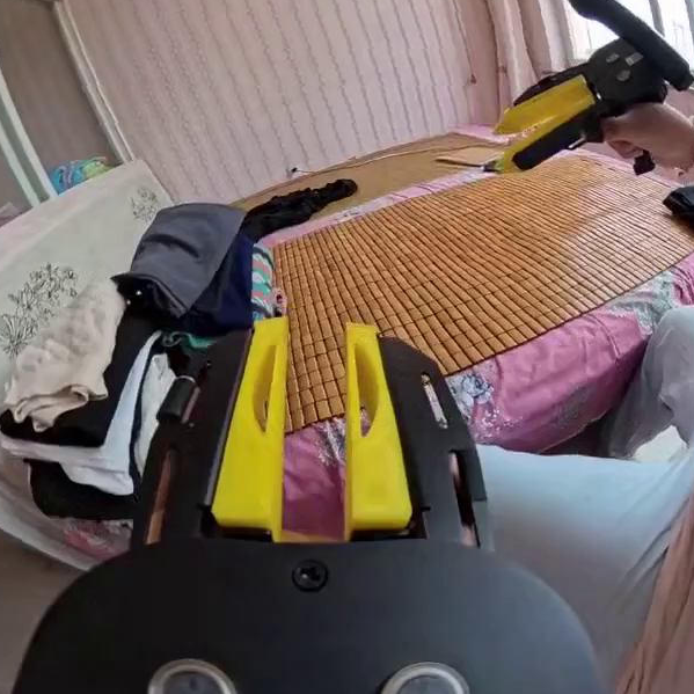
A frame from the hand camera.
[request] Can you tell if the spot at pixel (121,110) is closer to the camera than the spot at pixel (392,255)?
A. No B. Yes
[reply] A. No
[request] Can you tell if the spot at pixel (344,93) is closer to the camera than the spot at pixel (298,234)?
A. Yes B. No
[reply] B. No
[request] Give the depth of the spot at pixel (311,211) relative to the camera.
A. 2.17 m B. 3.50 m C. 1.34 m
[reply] C. 1.34 m
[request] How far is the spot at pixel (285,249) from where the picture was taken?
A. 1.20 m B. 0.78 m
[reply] A. 1.20 m
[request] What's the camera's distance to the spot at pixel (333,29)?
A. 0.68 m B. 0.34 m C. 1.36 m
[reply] C. 1.36 m
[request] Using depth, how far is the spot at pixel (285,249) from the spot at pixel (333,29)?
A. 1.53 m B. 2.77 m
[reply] A. 1.53 m
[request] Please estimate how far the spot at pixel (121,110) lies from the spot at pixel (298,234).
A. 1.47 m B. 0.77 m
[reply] A. 1.47 m
